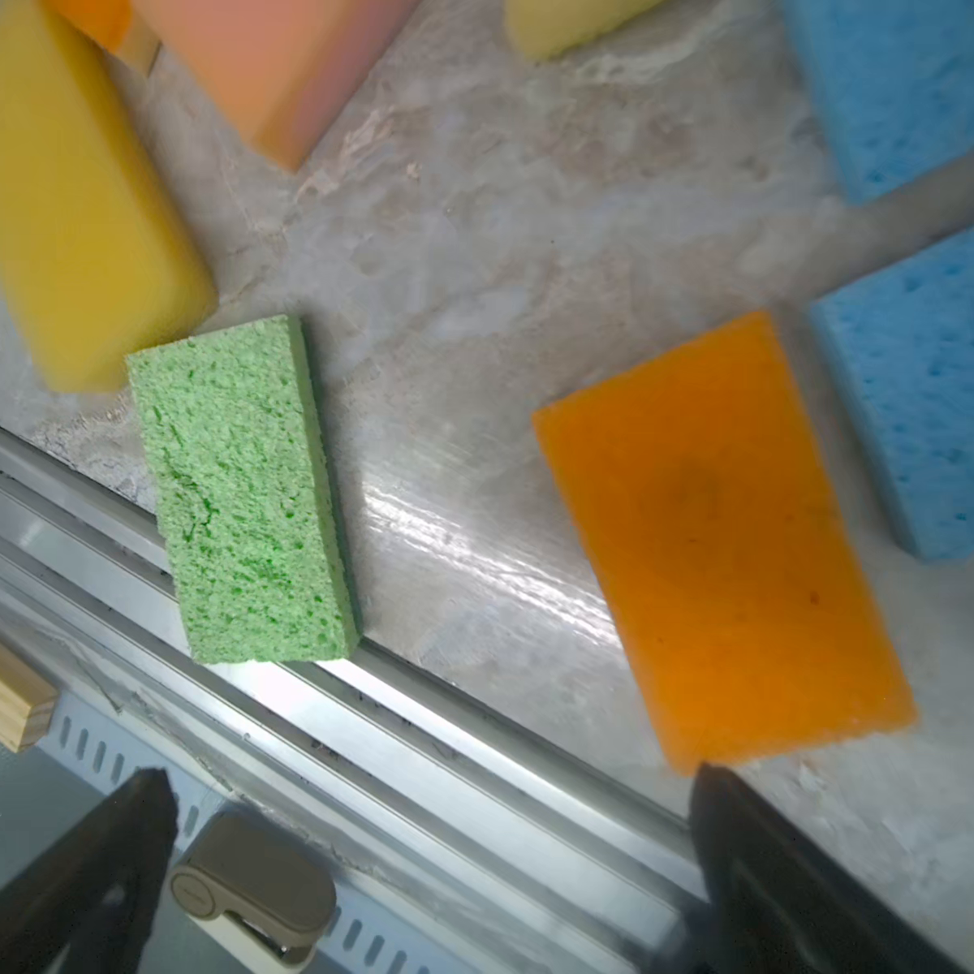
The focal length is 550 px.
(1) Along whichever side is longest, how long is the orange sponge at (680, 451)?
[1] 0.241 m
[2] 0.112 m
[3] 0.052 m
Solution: [2]
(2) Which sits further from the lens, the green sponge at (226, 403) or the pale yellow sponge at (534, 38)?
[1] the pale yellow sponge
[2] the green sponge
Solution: [2]
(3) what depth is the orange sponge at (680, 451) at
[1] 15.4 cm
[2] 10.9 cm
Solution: [1]
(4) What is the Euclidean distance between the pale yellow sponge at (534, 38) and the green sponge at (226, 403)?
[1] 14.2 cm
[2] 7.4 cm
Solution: [1]
